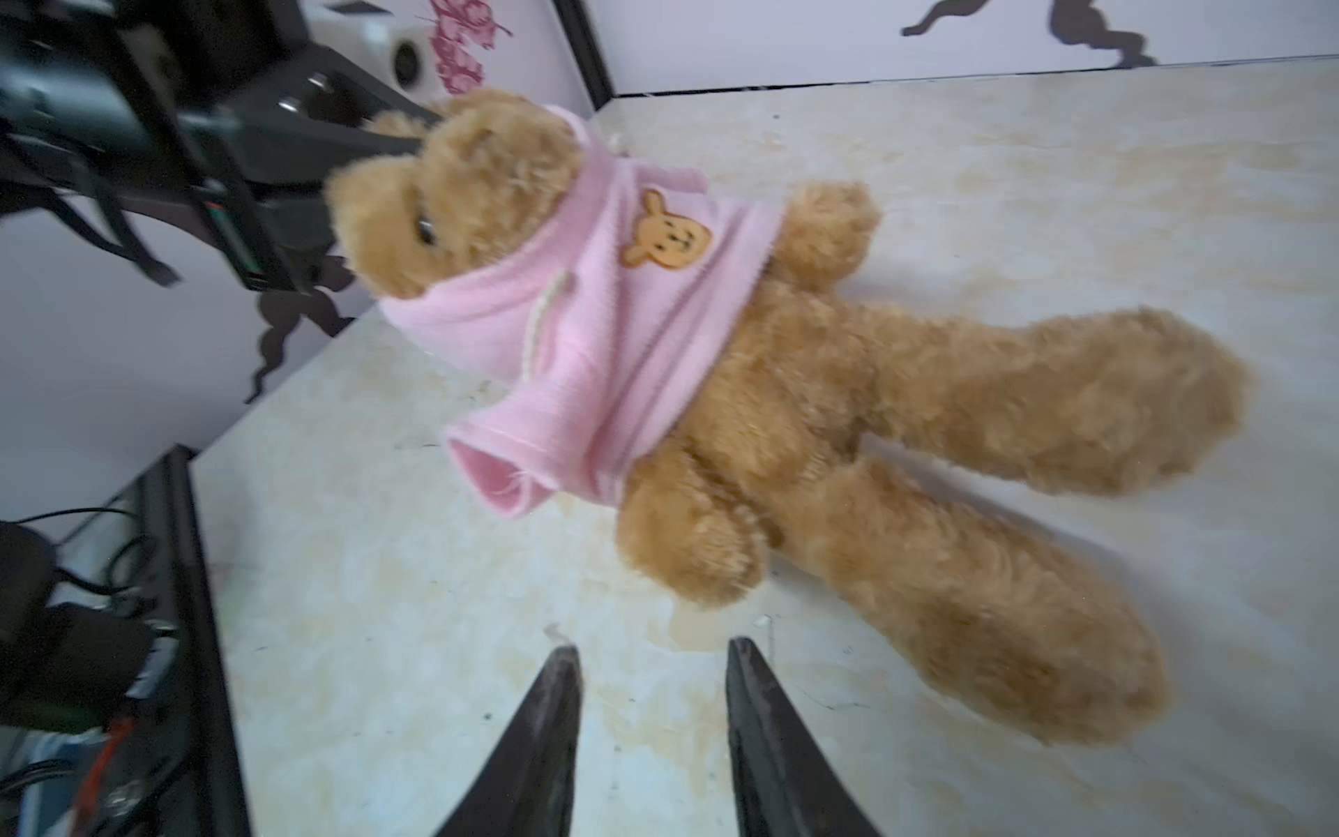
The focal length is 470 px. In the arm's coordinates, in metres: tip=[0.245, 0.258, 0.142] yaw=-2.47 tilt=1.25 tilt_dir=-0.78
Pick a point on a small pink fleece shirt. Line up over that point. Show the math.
Small pink fleece shirt: pixel (580, 305)
Going straight down, the gripper lands at: (760, 766)
Error right in the image ≈ -0.015 m
Error up in the image ≈ 0.098 m
Image right, in the arm's axes = (cos(yaw), sin(yaw)) = (cos(-2.47), sin(-2.47)) = (-0.783, -0.622)
Image up, in the arm's axes = (-sin(yaw), cos(yaw)) = (0.622, -0.783)
Move = error right * image right + error up * image up = -0.015 * (-0.783, -0.622) + 0.098 * (0.622, -0.783) = (0.073, -0.067) m
Target = tip + move = (0.245, 0.258) + (0.073, -0.067) = (0.318, 0.191) m
Distance to move = sqrt(0.073^2 + (-0.067)^2) = 0.099 m
Lined up to begin with (within 0.02 m)? 0.099 >= 0.02, so no
